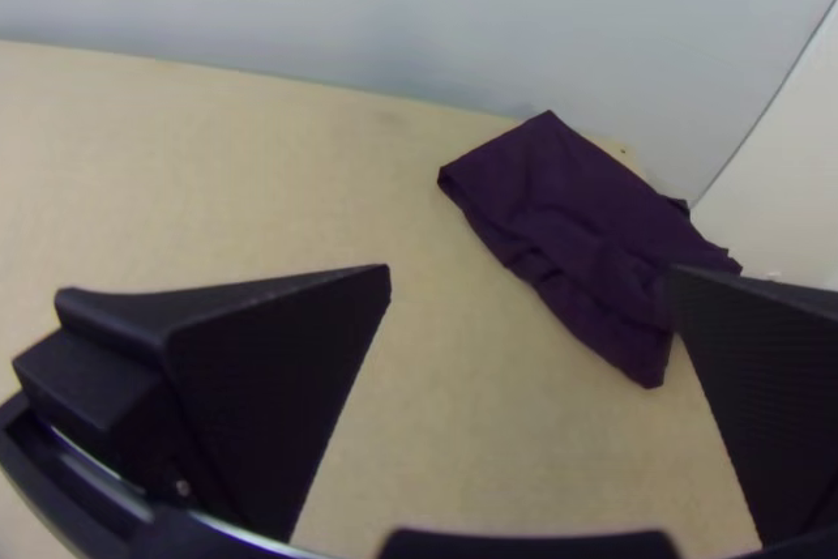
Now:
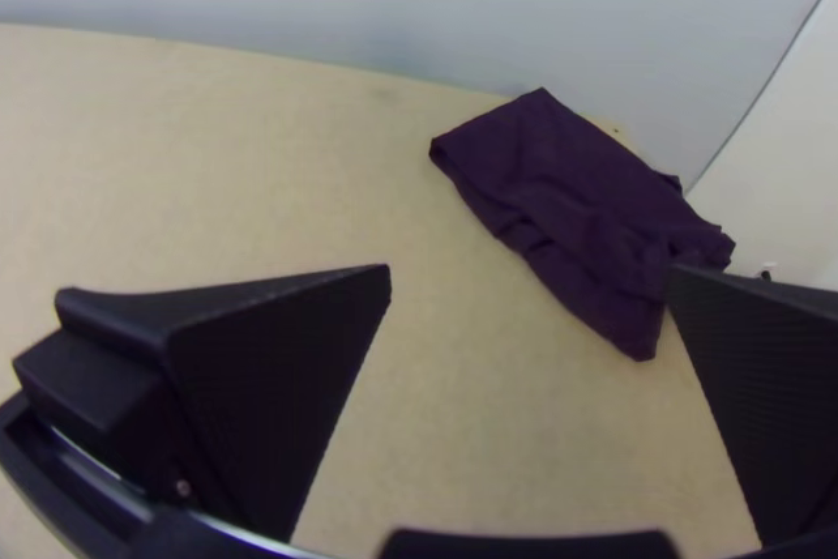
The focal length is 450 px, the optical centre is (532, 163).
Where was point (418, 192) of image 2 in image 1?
[426, 220]
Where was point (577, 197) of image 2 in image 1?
[585, 225]
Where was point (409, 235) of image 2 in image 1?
[417, 265]
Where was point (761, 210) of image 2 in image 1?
[765, 225]
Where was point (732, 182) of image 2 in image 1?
[736, 198]
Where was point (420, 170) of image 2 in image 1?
[429, 198]
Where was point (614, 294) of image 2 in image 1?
[622, 323]
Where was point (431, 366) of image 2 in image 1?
[442, 397]
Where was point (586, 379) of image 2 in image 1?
[595, 406]
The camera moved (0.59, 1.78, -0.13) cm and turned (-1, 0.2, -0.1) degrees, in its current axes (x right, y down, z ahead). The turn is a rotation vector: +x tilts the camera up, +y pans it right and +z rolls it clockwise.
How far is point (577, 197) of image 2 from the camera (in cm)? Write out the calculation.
Match in image 1: (585, 225)
Lens distortion: small
With the camera's turn undone = (585, 225) rotated by (1, -0.2, 0.1) degrees = (583, 217)
Disparity in y = 217 - 197 = 20 px
Pixels from centre = 217 - 163 = 54 px
Depth = (focal length * move down - pixels from centre * move ahead) / disparity = (450 * 1.78 - 54 * (-0.13)) / 20 = (801 - (-7.02)) / 20 = 808.02 / 20 = 40.4 cm
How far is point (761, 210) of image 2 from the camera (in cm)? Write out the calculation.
Match in image 1: (765, 225)
Lens distortion: too large to triangulate
Estimated depth: about 94.8 cm
